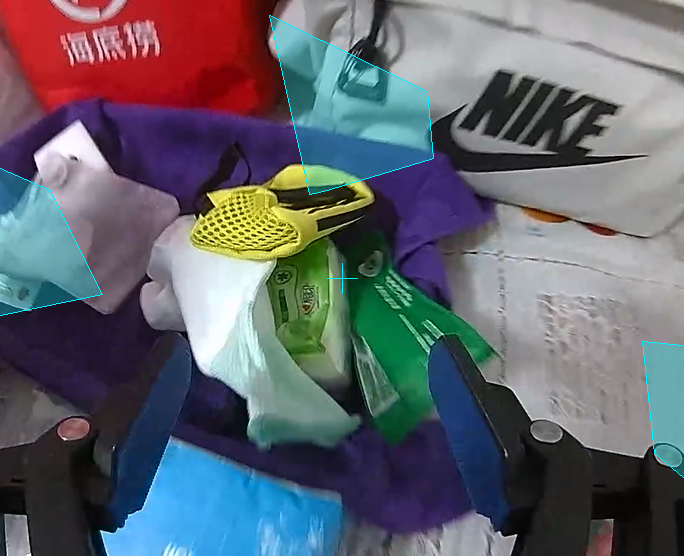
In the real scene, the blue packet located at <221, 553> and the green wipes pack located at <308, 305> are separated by 11.4 cm, point to point.
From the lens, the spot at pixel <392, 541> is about 17.9 cm away.
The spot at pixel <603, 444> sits 19.8 cm from the camera.
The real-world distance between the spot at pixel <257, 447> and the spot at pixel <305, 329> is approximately 5.6 cm.
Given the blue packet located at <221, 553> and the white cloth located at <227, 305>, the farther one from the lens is the white cloth.
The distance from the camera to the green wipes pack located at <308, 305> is 20.2 cm.
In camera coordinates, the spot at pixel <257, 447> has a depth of 17.4 cm.
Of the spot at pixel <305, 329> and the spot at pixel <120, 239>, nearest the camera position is the spot at pixel <305, 329>.
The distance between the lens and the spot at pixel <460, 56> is 22.1 cm.
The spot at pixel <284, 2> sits 27.9 cm from the camera.
